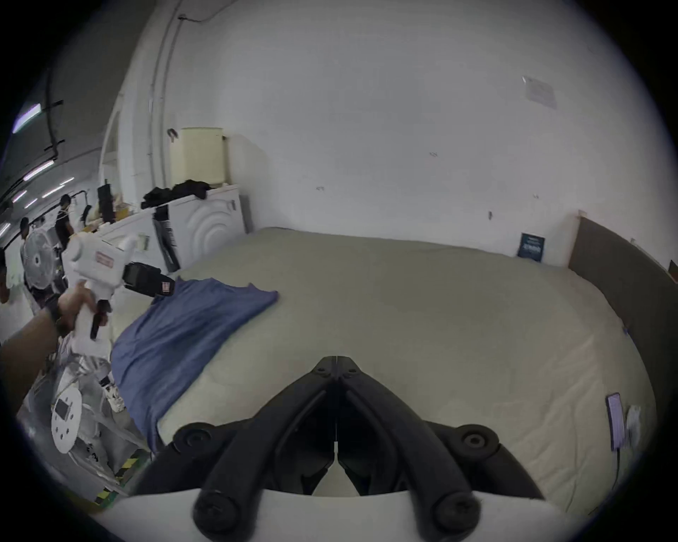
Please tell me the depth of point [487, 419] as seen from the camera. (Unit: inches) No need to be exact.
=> approx. 8 inches
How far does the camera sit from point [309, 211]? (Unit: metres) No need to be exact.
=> approx. 1.23 metres
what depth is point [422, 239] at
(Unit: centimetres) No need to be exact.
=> approx. 103 centimetres
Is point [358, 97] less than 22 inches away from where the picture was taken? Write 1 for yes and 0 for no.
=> 0
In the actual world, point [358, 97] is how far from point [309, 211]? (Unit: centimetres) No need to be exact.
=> approx. 75 centimetres
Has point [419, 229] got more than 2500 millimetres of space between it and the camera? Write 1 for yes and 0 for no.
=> 0
